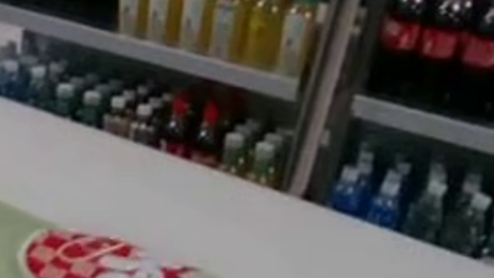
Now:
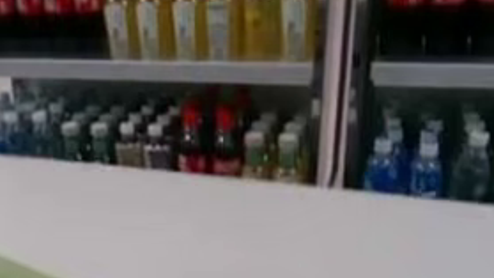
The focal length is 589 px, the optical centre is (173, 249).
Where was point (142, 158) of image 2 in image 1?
[126, 132]
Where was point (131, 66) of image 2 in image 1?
[134, 44]
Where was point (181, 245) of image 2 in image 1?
[103, 200]
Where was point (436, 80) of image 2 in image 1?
[409, 124]
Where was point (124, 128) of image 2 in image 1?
[116, 101]
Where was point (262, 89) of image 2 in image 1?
[253, 96]
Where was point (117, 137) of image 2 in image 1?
[108, 108]
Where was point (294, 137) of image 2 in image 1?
[271, 147]
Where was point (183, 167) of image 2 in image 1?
[162, 148]
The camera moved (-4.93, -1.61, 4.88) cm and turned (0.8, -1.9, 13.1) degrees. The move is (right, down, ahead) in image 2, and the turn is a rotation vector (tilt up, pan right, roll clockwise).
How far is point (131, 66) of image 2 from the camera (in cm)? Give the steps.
Same point in image 1: (134, 44)
Lens distortion: small
Without the rotation = (134, 44) rotated by (-0.8, 1.9, -13.1) degrees = (109, 66)
Parallax in x = 109 − 131 = -22 px
Pixels from centre = 109 − 173 = -64 px
Depth = (focal length × move right − pixels from centre × move ahead) / parallax = (589 × (-4.93) − (-64) × 4.88) / (-22) = (-2903.77 − (-312.32)) / (-22) = -2591.45 / (-22) = 117.8 cm
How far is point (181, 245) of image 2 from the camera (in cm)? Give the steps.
Same point in image 1: (103, 200)
Lens distortion: small
Without the rotation = (103, 200) rotated by (-0.8, 1.9, -13.1) degrees = (114, 223)
Parallax in x = 114 − 181 = -67 px
Pixels from centre = 114 − 173 = -59 px
Depth = (focal length × move right − pixels from centre × move ahead) / parallax = (589 × (-4.93) − (-59) × 4.88) / (-67) = (-2903.77 − (-287.92)) / (-67) = -2615.85 / (-67) = 39.0 cm
